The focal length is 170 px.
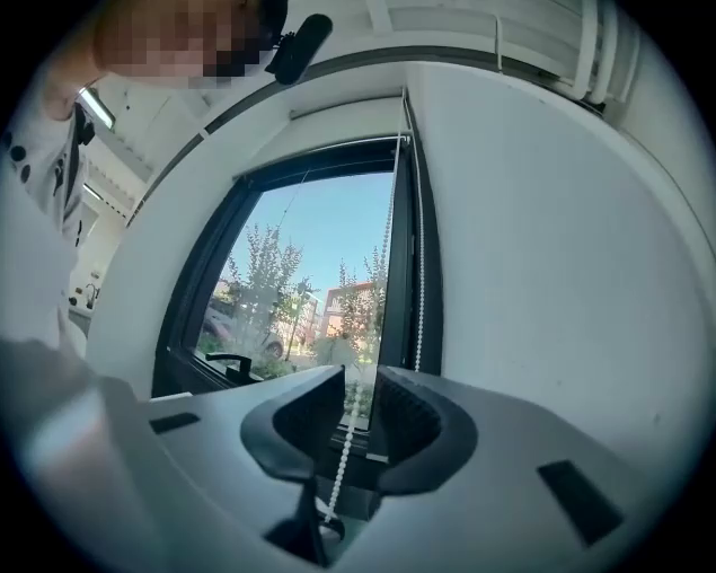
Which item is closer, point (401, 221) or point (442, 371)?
point (442, 371)

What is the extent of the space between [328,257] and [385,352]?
270mm

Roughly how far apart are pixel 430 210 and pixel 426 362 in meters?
0.256

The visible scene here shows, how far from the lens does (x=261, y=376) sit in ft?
1.131

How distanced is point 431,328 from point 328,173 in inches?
23.23

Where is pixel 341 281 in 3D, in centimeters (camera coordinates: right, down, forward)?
(-3.8, -1.2, 38.6)

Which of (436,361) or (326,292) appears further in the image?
(326,292)

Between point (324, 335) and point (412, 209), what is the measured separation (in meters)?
0.334

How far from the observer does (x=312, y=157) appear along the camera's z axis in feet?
1.631

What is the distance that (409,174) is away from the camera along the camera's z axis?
39.4 centimetres

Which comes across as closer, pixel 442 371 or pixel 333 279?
pixel 442 371

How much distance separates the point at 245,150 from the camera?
585 mm

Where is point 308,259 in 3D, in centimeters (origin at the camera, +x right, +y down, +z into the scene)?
(-12.9, -6.9, 43.2)

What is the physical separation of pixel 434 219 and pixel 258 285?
466mm

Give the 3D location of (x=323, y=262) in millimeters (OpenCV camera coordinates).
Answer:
(-87, -61, 419)

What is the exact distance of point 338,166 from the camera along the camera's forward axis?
0.507m

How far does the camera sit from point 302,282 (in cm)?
40.9

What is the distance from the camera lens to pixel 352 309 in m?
0.354

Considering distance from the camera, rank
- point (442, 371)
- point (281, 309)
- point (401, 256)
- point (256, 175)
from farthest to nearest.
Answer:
point (256, 175)
point (281, 309)
point (401, 256)
point (442, 371)

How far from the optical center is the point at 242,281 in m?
0.469

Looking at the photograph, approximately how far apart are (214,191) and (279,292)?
0.534 m

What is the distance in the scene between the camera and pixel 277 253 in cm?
46.8

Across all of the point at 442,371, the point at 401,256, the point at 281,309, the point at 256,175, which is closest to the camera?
the point at 442,371
